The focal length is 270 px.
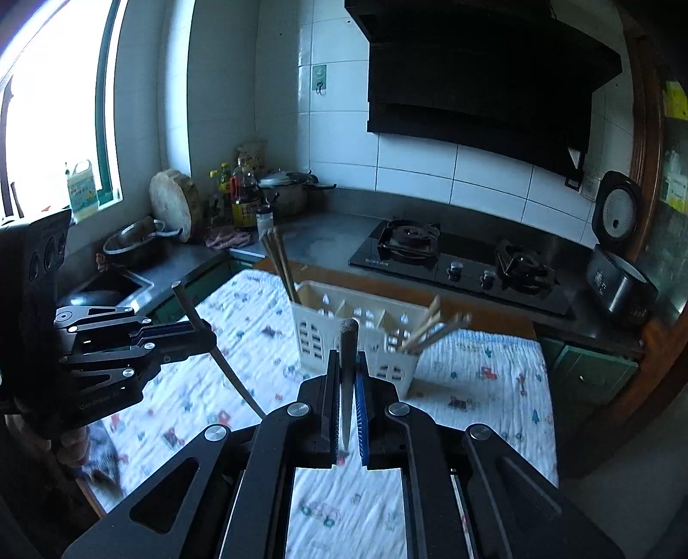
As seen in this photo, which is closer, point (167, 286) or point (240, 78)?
point (167, 286)

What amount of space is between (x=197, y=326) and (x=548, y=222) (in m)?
1.231

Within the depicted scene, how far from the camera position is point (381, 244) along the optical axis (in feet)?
2.861

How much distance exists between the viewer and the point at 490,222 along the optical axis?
0.944 metres

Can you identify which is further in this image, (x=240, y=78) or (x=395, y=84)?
(x=240, y=78)

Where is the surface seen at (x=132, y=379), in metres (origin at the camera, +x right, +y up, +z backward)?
(-0.108, -0.045, -0.098)

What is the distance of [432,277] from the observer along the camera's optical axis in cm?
73.8

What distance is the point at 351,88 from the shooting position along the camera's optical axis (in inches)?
34.42

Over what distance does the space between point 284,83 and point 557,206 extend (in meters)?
1.342

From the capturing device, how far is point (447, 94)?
0.693 m

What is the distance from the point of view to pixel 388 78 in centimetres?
73.2

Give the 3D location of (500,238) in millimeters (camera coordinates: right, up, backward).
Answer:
(662, 230, -955)

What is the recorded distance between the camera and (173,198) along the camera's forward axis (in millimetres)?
781

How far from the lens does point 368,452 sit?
0.062 meters

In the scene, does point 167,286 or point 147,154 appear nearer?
point 167,286

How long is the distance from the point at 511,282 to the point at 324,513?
80.7 centimetres

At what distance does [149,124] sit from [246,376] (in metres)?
1.205
